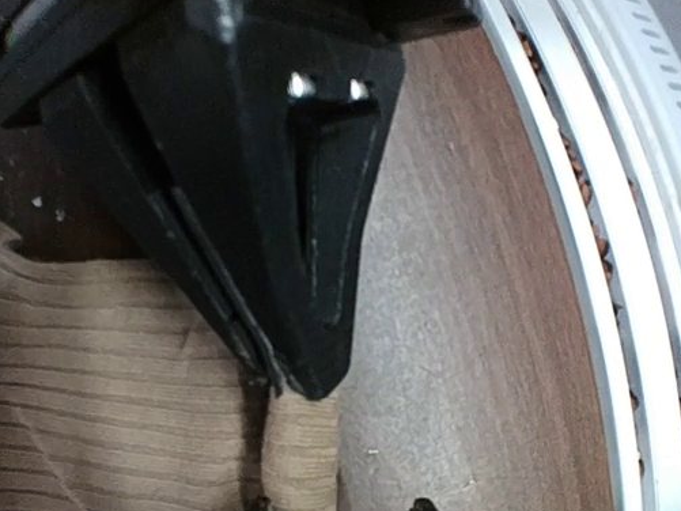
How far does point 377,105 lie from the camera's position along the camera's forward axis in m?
0.091

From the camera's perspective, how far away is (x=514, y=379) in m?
0.133

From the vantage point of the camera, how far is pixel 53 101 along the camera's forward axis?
0.066 metres

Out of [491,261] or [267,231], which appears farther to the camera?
[491,261]

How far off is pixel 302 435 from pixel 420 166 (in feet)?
0.292

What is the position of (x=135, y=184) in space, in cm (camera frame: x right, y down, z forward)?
(-3.4, -1.2, 7.0)

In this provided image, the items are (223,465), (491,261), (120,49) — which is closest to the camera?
(120,49)

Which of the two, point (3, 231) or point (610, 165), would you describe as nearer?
point (3, 231)

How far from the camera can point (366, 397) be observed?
12.3cm

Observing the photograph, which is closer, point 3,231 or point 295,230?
point 295,230

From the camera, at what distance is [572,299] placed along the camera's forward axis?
0.473 feet

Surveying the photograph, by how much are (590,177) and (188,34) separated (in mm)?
157

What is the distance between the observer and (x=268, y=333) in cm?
8.4

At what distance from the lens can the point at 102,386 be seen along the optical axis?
0.344 feet

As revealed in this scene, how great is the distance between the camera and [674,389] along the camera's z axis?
14.6 centimetres

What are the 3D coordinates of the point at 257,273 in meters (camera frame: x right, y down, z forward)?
(-0.014, 0.003, 0.074)

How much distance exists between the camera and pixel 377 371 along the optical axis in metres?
0.125

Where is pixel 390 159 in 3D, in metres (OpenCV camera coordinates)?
(0.016, -0.030, 0.141)

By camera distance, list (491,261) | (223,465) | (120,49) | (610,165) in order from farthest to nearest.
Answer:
(610,165), (491,261), (223,465), (120,49)

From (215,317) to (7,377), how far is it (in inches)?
2.71

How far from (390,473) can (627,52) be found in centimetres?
21.4

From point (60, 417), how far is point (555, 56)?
22.0 cm

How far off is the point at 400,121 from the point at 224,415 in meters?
0.104
